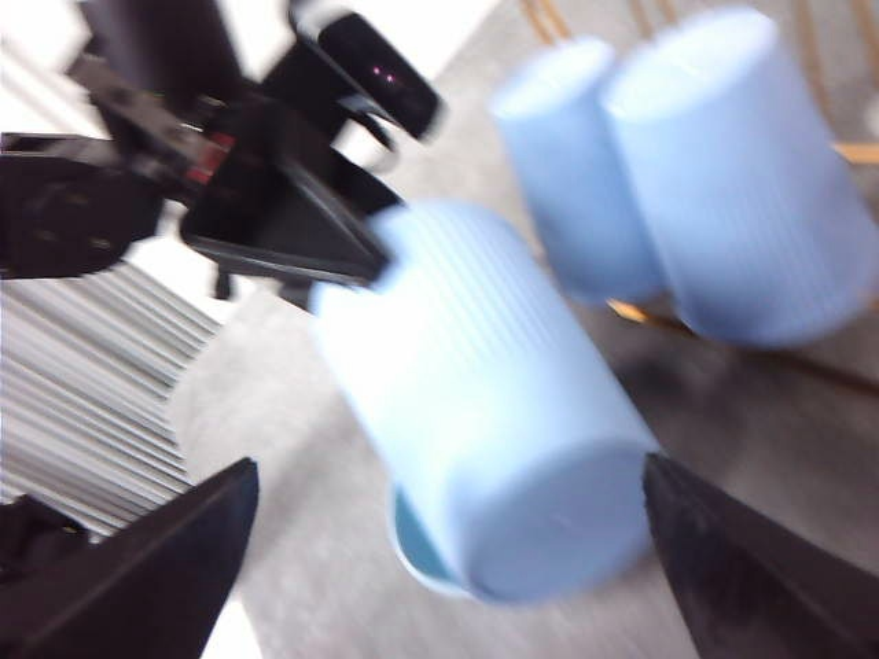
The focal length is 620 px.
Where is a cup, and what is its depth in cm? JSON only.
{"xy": [761, 227], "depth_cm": 21.6}
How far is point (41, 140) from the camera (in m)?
0.26
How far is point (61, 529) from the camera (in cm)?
44.2
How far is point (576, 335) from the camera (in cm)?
20.3
